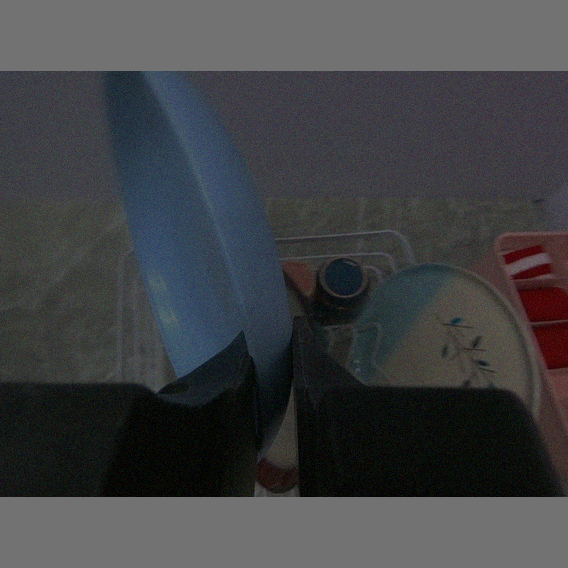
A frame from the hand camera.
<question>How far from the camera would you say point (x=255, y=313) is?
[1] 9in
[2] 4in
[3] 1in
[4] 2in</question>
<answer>[2] 4in</answer>
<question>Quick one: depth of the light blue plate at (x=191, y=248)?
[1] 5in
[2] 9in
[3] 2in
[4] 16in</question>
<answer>[2] 9in</answer>
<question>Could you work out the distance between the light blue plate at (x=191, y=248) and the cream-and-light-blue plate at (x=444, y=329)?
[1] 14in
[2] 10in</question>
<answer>[2] 10in</answer>
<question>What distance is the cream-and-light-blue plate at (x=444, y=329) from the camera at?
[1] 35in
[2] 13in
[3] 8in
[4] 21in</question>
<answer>[2] 13in</answer>
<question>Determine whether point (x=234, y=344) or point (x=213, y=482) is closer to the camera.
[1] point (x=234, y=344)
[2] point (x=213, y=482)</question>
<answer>[2] point (x=213, y=482)</answer>
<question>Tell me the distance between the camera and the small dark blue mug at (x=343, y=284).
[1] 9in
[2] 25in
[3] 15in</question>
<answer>[3] 15in</answer>
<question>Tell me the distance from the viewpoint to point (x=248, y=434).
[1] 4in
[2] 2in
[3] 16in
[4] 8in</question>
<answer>[1] 4in</answer>
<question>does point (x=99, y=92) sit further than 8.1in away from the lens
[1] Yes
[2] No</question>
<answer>[1] Yes</answer>
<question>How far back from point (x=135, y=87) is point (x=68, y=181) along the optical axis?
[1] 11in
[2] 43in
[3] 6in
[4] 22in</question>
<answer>[1] 11in</answer>
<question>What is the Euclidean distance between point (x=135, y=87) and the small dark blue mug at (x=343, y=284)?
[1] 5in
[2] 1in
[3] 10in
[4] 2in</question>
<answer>[3] 10in</answer>
